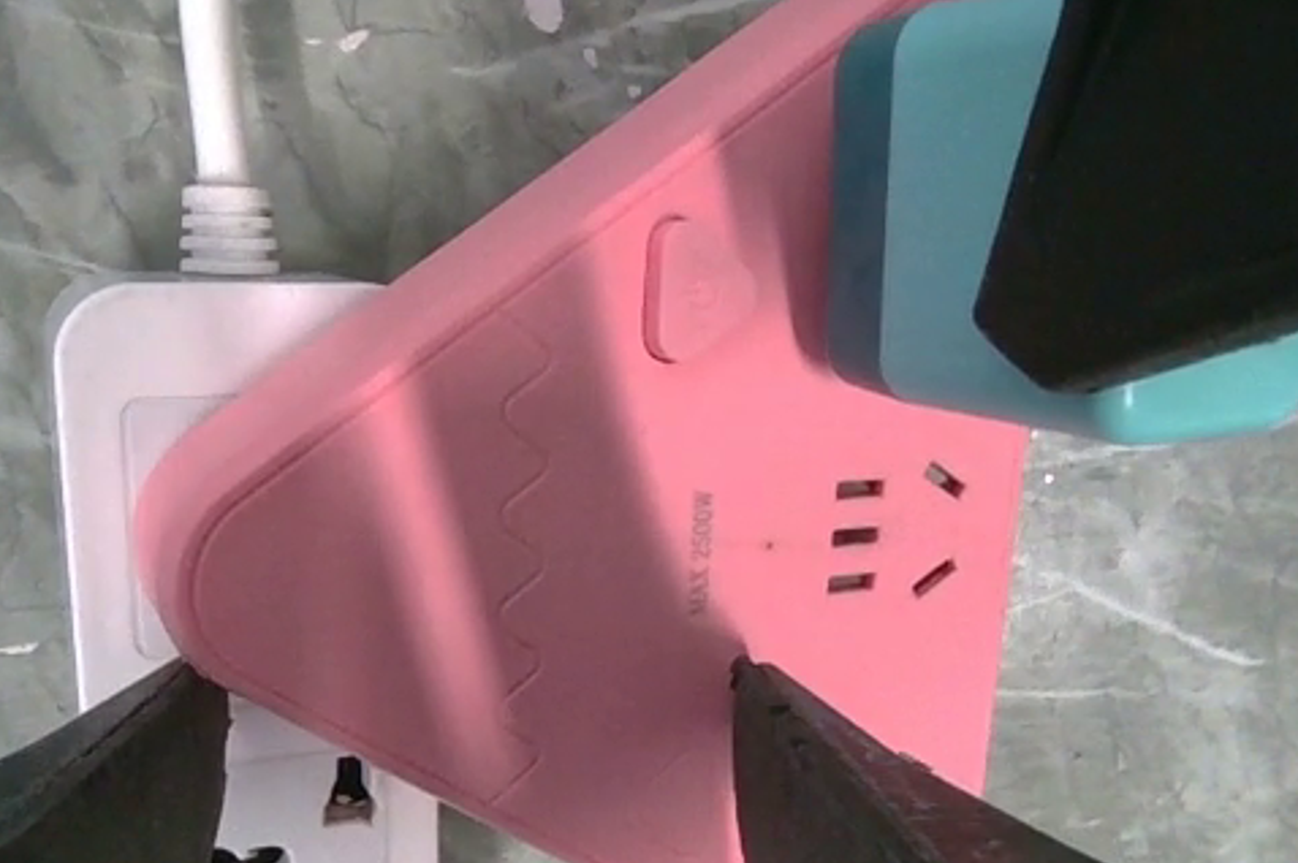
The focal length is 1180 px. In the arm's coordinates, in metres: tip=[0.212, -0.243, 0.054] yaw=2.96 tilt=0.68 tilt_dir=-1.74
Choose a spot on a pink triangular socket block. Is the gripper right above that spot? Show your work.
Pink triangular socket block: pixel (549, 492)
Going straight down, the gripper lands at: (478, 679)
Gap right in the image ≈ 0.009 m
Gap up in the image ≈ 0.025 m
Image right, in the arm's axes = (cos(yaw), sin(yaw)) = (cos(2.96), sin(2.96)) = (-0.984, 0.181)
Image up, in the arm's axes = (-sin(yaw), cos(yaw)) = (-0.181, -0.984)
Move = gap right * image right + gap up * image up = 0.009 * (-0.984, 0.181) + 0.025 * (-0.181, -0.984) = (-0.013, -0.023) m
Goal = tip + move = (0.212, -0.243) + (-0.013, -0.023) = (0.199, -0.266) m
Distance to move = sqrt((-0.013)^2 + (-0.023)^2) = 0.026 m
Lined up (within 0.02 m)? 0.026 >= 0.02, so no
